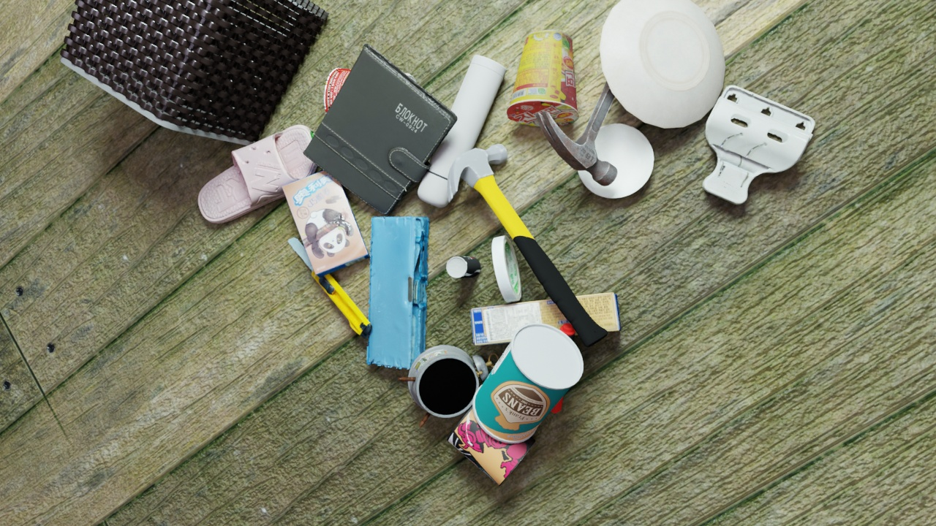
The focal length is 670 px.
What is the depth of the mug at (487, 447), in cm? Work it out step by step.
Edges: (462, 418), (517, 465)
True size: about 10.5 cm
Apparent size = sqrt((517 - 462)^2 + (465 - 418)^2) = 72 px
Distance = focal length * true size / apparent size = 670 * 10.5 / 72 = 97.7 cm
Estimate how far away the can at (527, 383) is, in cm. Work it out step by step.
Edges: (564, 333), (489, 435)
True size: about 17.0 cm
Apparent size = sqrt((564 - 489)^2 + (435 - 333)^2) = 127 px
Distance = focal length * true size / apparent size = 670 * 17.0 / 127 = 89.7 cm
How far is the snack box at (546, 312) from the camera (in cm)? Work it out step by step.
Edges: (471, 326), (618, 311)
True size: about 21.0 cm
Apparent size = sqrt((618 - 471)^2 + (326 - 311)^2) = 148 px
Distance = focal length * true size / apparent size = 670 * 21.0 / 148 = 95.1 cm
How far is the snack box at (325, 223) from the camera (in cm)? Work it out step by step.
Edges: (307, 176), (342, 266)
True size: about 15.1 cm
Apparent size = sqrt((342 - 307)^2 + (266 - 176)^2) = 97 px
Distance = focal length * true size / apparent size = 670 * 15.1 / 97 = 104.3 cm
